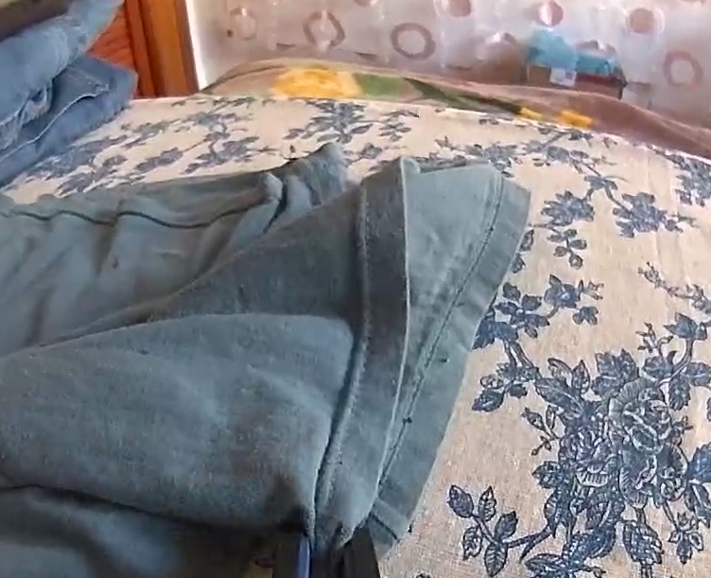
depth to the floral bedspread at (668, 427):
158 millimetres
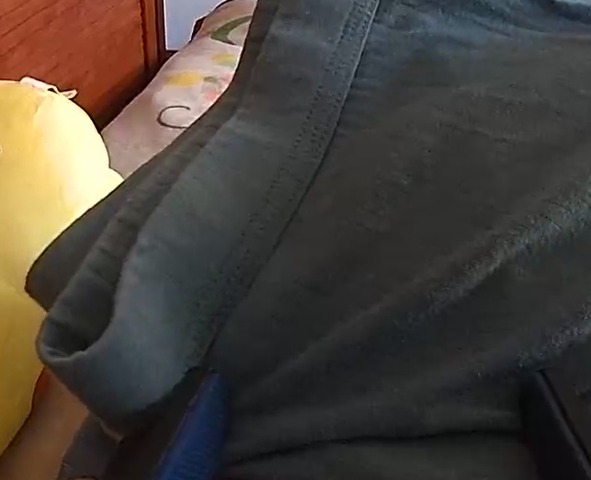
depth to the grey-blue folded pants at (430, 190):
127 millimetres
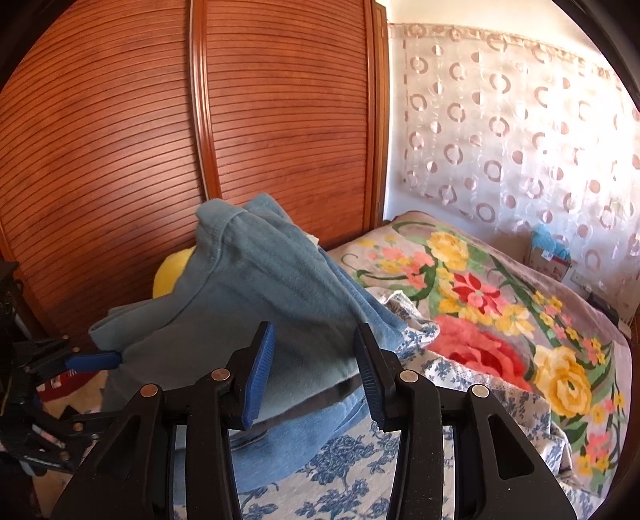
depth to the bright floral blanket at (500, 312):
656 millimetres
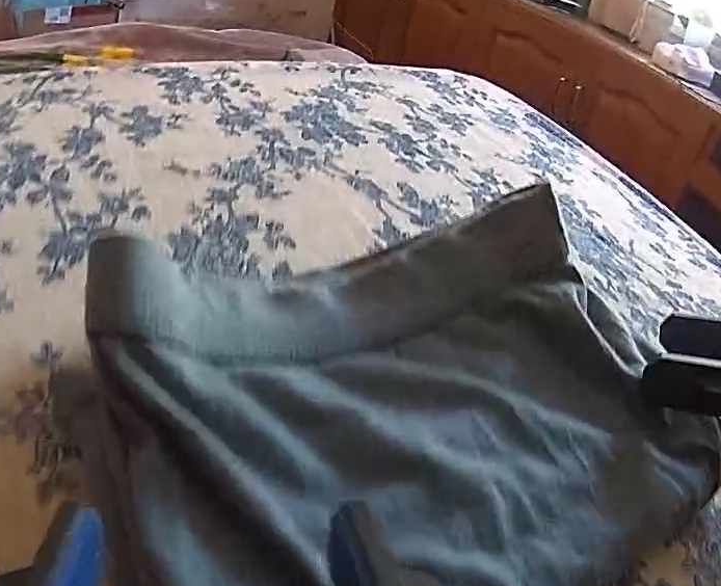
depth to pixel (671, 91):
1302 millimetres
